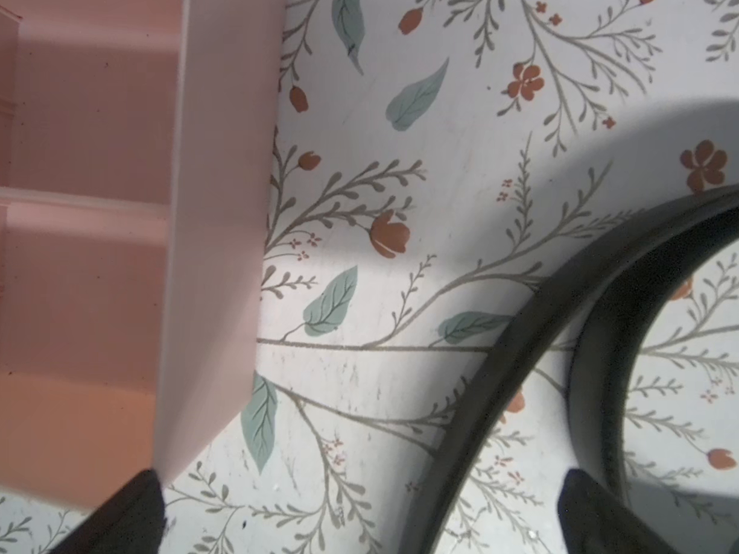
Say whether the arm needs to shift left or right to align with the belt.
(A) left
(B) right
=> B
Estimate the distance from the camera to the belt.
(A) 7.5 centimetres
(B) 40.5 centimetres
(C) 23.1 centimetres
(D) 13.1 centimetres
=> D
